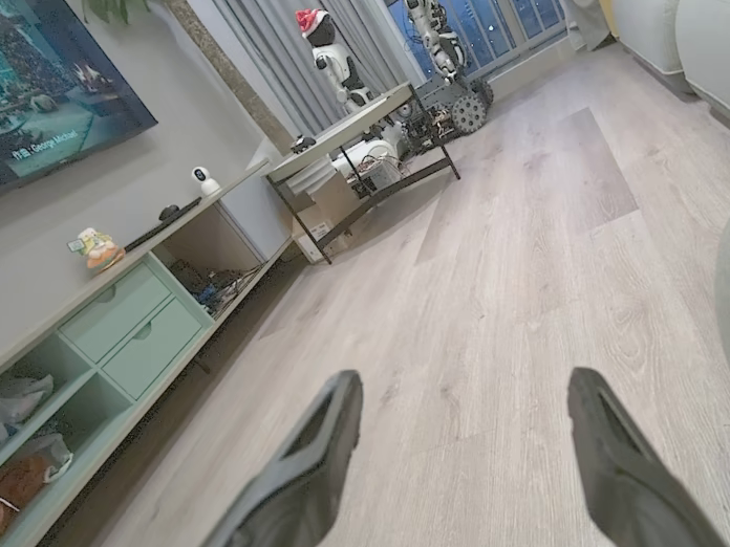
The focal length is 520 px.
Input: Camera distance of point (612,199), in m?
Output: 1.30 metres.
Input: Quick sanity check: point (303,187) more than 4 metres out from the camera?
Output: No.
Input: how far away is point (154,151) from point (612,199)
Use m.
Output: 2.05 metres.
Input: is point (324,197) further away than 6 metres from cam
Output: No.
